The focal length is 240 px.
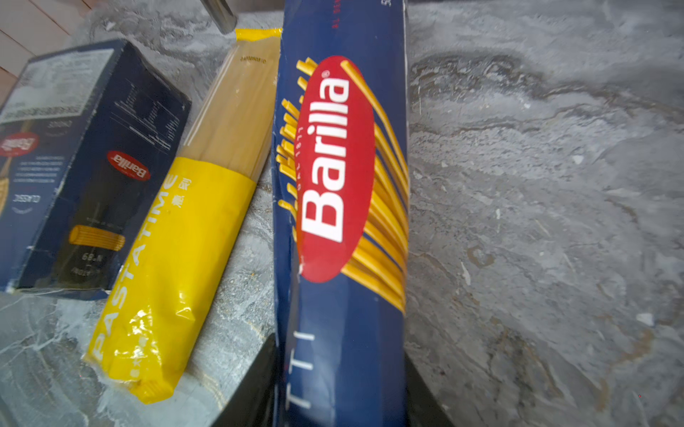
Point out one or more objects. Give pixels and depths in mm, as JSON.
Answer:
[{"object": "long narrow Barilla spaghetti box", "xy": [340, 166], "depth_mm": 78}, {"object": "wide Barilla box", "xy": [74, 166], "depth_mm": 171}]

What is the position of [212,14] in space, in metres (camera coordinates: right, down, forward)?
(-0.130, -0.213, 0.278)

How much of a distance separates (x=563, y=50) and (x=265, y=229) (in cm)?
25.5

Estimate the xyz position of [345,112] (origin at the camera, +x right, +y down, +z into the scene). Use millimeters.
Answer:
(7, -33, 87)

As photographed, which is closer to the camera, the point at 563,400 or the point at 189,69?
the point at 563,400

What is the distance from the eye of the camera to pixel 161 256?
0.169m

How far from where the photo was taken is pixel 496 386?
4.91 inches

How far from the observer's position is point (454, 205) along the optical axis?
16.0 cm

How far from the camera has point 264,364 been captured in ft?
0.239

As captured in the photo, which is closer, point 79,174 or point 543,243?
point 543,243

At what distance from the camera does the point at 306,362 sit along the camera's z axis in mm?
61

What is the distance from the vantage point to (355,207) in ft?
0.238

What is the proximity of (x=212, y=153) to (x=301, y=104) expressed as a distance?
0.123 m

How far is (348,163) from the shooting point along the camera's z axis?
0.078 metres

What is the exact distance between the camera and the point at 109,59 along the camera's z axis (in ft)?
0.654

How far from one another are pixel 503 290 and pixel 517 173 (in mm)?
72

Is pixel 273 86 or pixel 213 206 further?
pixel 273 86

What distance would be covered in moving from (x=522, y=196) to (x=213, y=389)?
0.233 meters
